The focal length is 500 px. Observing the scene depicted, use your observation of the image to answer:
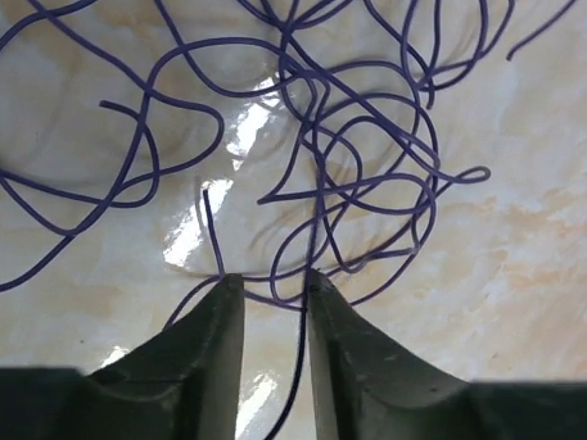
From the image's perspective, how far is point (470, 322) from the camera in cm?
26.9

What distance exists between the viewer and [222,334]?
0.325ft

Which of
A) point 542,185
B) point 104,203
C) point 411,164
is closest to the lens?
point 104,203

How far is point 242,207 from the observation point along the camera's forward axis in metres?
0.178

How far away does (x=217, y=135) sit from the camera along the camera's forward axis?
6.35 inches

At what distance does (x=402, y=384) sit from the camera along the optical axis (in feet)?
0.234

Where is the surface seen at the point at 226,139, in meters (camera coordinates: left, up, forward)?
(0.022, 0.026, 0.163)

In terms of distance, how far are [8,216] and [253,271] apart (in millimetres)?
88

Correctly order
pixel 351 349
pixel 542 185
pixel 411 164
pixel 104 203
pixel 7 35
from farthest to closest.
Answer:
pixel 542 185 > pixel 411 164 > pixel 104 203 > pixel 7 35 > pixel 351 349

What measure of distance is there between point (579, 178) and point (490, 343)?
10.2 centimetres

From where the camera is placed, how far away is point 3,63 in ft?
0.418

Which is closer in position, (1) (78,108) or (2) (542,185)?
(1) (78,108)

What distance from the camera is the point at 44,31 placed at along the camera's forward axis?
12.8cm

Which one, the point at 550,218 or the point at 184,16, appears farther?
the point at 550,218

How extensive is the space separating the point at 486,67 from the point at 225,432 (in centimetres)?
15.9

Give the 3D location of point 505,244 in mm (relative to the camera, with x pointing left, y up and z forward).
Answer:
(-103, -12, 249)

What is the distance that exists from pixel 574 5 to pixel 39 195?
0.204m

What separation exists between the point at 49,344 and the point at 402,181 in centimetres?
14.6

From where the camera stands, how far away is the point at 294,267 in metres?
0.202

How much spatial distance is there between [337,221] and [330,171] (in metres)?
0.023

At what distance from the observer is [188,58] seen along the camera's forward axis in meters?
0.146

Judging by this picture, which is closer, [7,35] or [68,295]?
[7,35]

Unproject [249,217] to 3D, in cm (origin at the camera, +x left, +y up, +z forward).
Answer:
(1.6, 0.1, 18.2)
